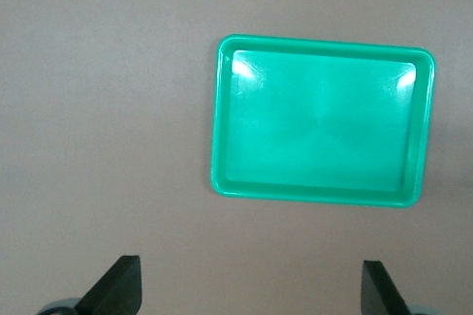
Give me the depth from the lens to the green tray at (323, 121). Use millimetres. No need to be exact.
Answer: Somewhere near 608 mm.
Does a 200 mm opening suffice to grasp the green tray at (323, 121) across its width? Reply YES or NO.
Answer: NO.
